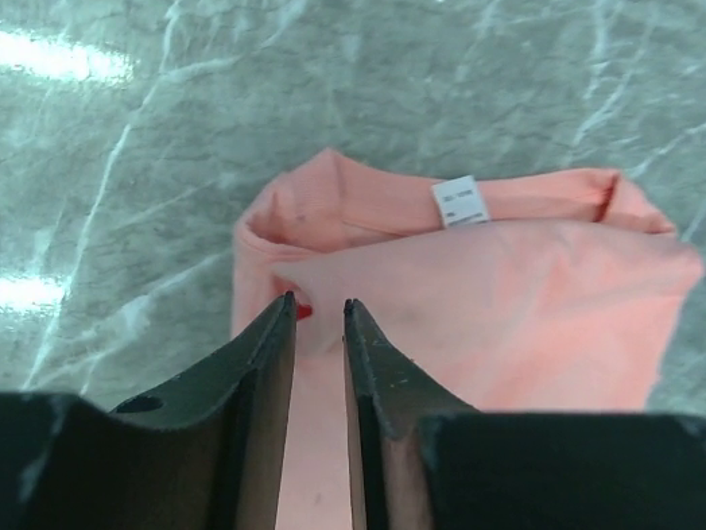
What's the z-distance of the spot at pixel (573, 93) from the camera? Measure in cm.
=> From the viewpoint of this photo, the spot at pixel (573, 93) is 26.0 centimetres away.
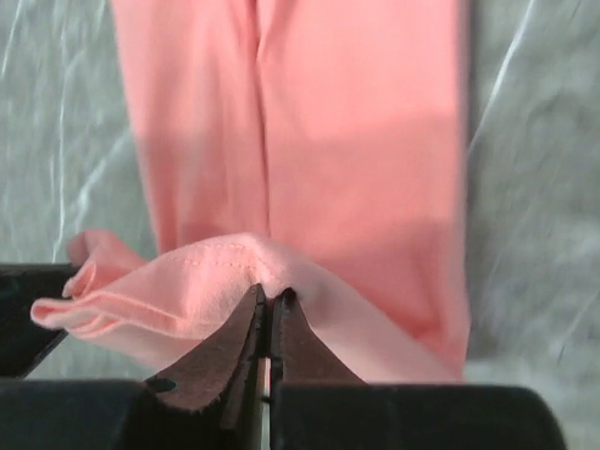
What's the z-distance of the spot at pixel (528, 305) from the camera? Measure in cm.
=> From the viewpoint of this photo, the spot at pixel (528, 305) is 22.6 centimetres away.
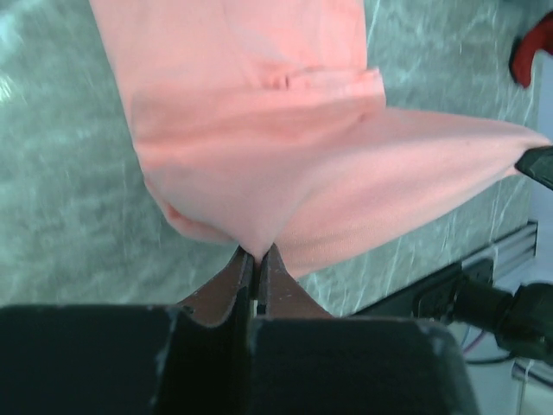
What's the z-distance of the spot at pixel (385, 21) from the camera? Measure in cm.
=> From the viewpoint of this photo, the spot at pixel (385, 21) is 33.1 centimetres away.
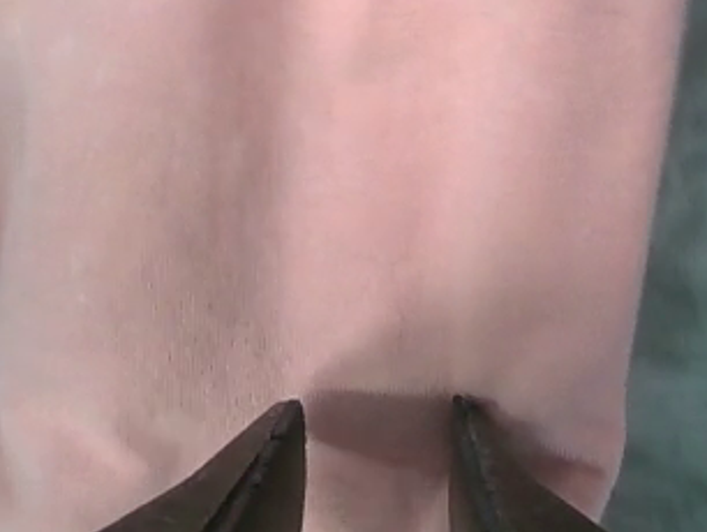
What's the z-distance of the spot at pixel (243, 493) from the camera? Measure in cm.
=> From the viewpoint of this photo, the spot at pixel (243, 493) is 10.5 centimetres away.
